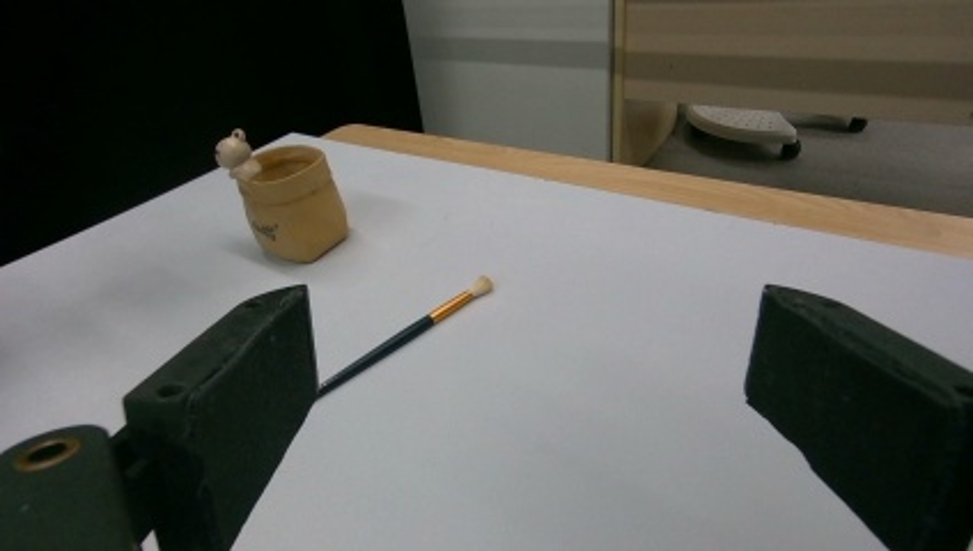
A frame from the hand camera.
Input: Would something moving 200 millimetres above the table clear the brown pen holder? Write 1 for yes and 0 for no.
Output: 1
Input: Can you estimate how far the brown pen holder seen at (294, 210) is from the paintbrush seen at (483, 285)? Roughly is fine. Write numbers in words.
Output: One hundred sixty-one millimetres
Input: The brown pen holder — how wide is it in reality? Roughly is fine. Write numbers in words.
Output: Seventy-one millimetres
